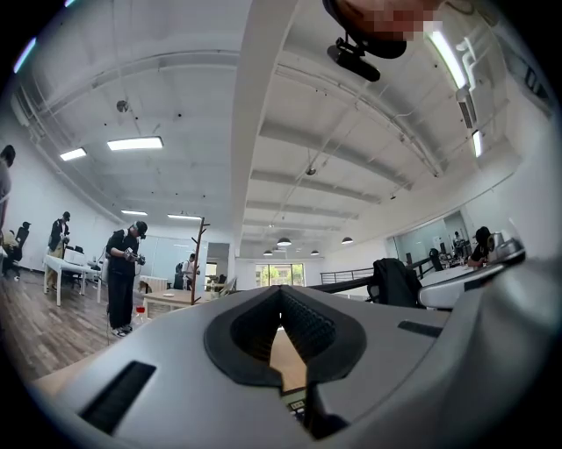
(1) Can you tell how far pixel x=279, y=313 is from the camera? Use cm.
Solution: about 9.9 cm
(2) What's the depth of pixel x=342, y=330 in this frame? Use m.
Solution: about 0.049 m
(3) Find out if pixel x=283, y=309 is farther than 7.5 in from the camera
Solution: no
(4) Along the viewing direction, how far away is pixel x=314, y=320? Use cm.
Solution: about 6.6 cm
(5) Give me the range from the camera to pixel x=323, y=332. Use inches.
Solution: about 2.3 in
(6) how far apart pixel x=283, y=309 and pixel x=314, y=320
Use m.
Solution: about 0.039 m
